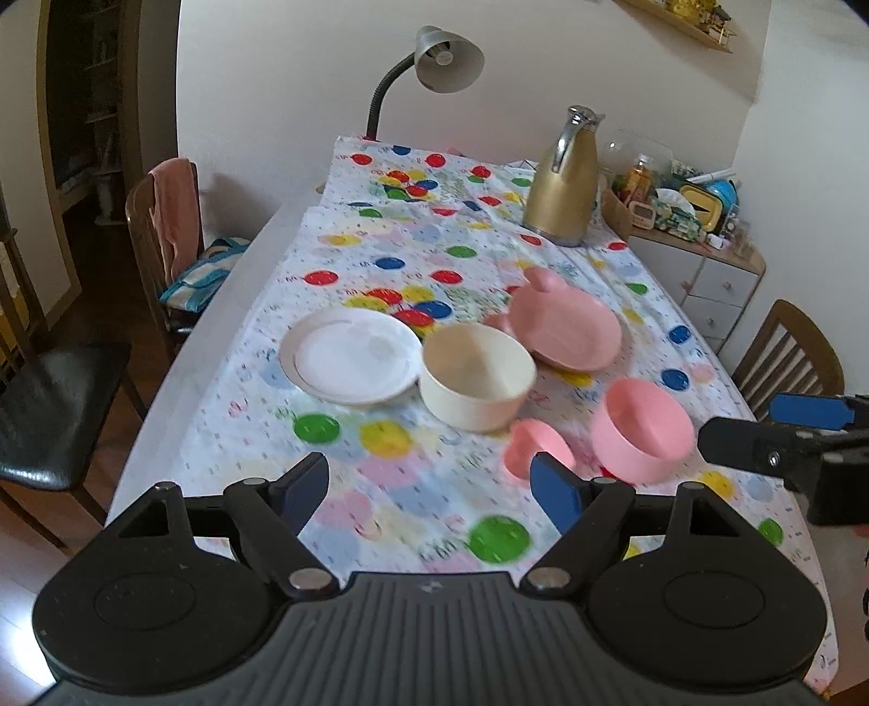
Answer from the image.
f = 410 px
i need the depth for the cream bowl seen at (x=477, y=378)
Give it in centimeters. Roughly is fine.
44 centimeters from the camera.
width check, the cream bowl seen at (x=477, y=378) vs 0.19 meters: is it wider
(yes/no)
No
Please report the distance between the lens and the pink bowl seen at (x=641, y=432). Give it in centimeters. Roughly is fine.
About 42 centimeters.
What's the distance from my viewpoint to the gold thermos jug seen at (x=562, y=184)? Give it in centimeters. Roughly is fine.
The depth is 71 centimeters.
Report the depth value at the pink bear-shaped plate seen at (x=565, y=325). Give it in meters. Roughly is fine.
Roughly 0.56 meters.
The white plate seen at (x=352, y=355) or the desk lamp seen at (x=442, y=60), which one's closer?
the white plate
